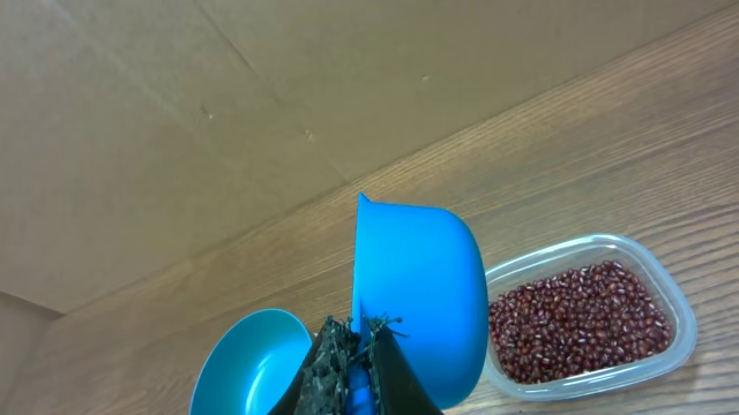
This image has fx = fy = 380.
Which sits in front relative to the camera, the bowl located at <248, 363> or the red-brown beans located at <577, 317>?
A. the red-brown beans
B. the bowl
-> A
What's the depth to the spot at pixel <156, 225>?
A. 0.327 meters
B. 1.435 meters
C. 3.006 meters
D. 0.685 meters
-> D
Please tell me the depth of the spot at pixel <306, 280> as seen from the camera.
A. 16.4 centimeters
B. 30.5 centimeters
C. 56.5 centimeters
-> C
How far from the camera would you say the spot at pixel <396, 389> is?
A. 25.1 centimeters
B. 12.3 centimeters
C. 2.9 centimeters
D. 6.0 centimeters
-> D
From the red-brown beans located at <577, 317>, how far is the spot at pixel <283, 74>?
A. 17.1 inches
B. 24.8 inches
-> A
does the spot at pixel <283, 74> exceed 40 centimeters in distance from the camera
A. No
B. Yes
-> B
